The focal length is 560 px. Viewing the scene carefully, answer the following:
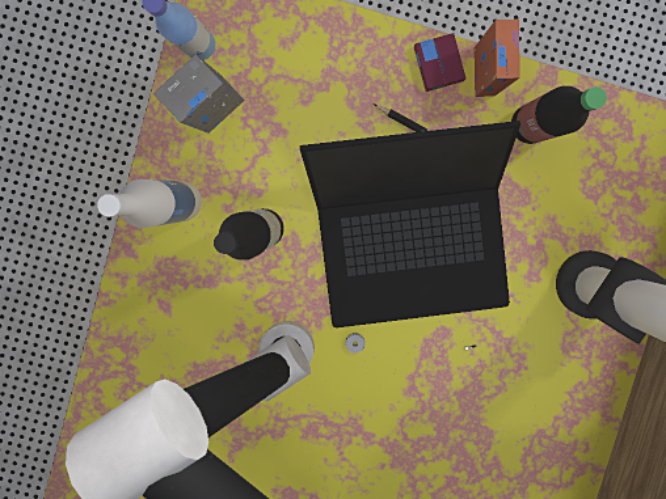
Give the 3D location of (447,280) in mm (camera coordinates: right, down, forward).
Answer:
(222, 60, 1055)

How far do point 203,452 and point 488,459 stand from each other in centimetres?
76.3

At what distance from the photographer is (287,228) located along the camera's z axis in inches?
42.28

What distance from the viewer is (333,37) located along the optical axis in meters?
1.031

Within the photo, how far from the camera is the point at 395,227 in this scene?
1049 mm

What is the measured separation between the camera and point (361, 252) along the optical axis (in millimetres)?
1058

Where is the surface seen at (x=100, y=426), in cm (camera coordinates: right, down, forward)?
(-19.3, 14.8, 49.6)

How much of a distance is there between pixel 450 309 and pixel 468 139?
35.1 centimetres

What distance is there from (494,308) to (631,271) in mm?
276

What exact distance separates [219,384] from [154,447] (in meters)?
0.188

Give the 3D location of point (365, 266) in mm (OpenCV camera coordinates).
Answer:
(64, 32, 1060)

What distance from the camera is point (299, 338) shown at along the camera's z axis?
1.059 metres

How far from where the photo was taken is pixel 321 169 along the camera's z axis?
919mm

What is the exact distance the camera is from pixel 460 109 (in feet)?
3.384

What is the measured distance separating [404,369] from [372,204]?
329 mm

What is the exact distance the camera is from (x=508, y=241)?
105.3cm

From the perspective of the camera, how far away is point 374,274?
106.2cm
